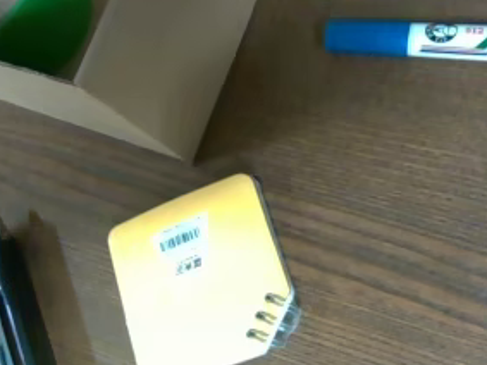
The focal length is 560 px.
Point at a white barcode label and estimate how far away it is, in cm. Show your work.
Pixel: (179, 241)
Endpoints: (162, 258), (207, 237)
Apparent size = sqrt((207 - 162)^2 + (258 - 237)^2) = 50 px
Real size ≈ 2.4 cm
Depth = focal length * real size / apparent size = 560 * 2.4 / 50 = 26.9 cm
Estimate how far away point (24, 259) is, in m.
0.304
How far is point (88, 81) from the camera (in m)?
0.194
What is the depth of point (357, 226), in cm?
25.1
